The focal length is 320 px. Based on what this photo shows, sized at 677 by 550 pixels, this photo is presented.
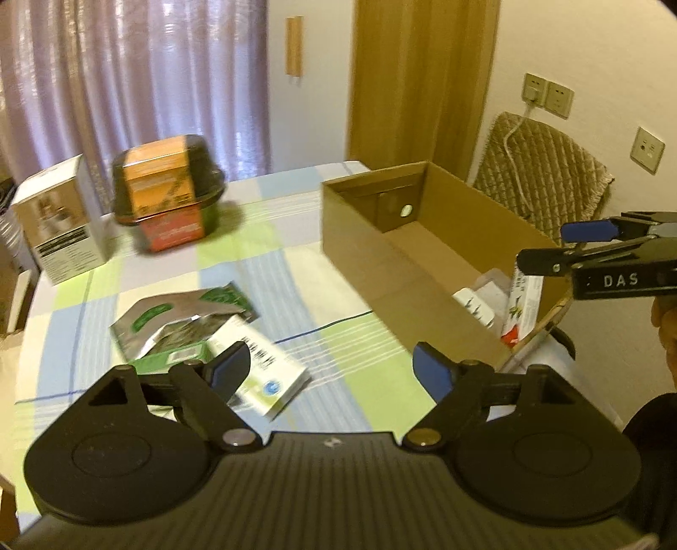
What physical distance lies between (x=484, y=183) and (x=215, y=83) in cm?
118.1

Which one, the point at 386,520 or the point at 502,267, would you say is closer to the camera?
the point at 386,520

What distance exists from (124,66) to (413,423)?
5.024 ft

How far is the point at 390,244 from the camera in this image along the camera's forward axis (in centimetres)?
33.4

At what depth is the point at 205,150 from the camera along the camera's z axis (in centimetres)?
44.6

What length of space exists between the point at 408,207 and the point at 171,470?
1.824 ft

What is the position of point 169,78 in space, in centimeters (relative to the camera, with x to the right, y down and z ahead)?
(-72.0, -82.4, 106.2)

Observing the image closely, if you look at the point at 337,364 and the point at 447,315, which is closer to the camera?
the point at 447,315

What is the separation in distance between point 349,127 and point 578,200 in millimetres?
614

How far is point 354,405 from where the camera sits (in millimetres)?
325

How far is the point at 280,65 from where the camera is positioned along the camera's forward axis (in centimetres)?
102.6

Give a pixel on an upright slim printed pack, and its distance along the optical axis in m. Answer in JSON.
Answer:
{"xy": [525, 305], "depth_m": 0.346}

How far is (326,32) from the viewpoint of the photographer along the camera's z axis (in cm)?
67.7

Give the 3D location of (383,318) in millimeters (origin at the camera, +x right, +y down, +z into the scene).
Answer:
(64, 66, 405)

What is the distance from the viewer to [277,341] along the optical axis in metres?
0.386

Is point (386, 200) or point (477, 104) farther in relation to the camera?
point (477, 104)

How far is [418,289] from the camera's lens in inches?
12.38

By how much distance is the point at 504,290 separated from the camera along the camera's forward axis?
1.442 feet
